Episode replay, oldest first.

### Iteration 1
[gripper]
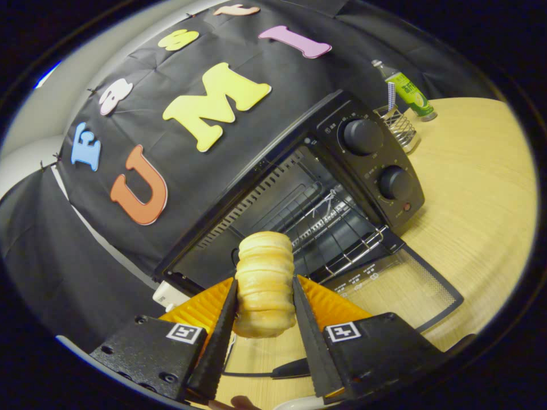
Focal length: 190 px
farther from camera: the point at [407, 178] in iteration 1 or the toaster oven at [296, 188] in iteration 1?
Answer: toaster oven at [296, 188] in iteration 1
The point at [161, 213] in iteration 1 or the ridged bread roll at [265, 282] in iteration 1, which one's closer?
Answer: ridged bread roll at [265, 282] in iteration 1

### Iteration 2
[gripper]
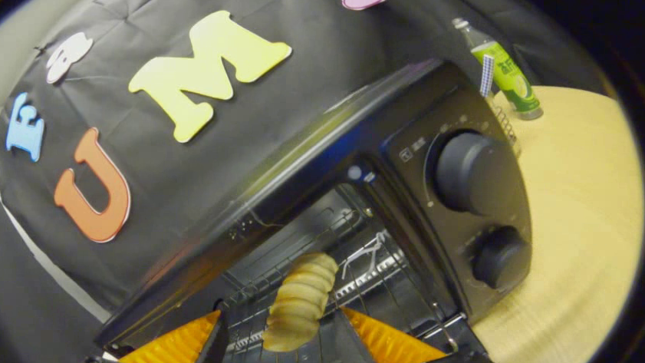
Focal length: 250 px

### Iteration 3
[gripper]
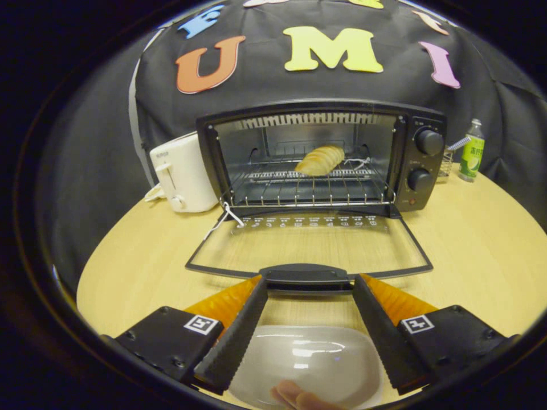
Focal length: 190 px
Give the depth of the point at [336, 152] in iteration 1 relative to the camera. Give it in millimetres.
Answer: 151
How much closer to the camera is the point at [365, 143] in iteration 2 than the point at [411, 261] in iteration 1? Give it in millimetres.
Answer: 68
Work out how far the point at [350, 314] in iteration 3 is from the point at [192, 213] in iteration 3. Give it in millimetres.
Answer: 336
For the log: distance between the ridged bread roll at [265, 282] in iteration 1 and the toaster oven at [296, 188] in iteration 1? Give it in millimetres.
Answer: 285
